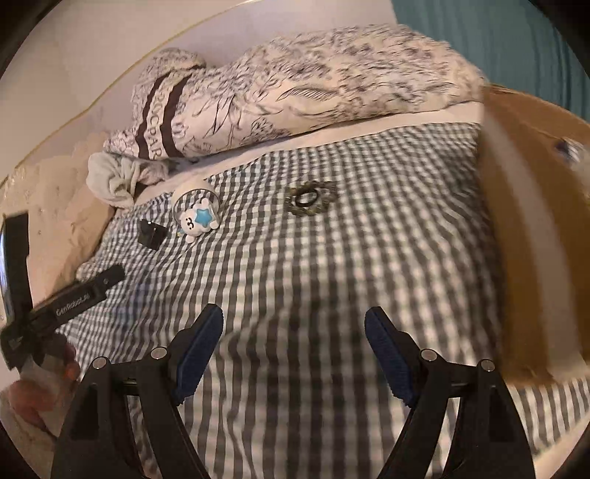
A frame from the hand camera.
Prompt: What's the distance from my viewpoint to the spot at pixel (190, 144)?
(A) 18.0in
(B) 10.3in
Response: A

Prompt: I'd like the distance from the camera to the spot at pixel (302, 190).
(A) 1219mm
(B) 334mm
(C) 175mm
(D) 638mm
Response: B

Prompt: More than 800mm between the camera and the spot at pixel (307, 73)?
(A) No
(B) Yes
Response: A

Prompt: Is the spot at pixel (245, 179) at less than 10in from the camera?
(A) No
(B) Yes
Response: A

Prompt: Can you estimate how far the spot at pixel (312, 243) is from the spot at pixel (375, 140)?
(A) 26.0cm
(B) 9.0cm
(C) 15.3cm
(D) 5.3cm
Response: A

